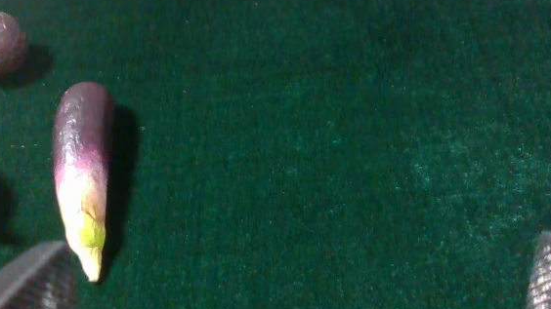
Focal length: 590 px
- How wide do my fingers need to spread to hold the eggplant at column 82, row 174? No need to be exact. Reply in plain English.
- 4 cm or so.
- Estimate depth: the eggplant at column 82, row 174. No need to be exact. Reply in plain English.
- Around 44 cm.
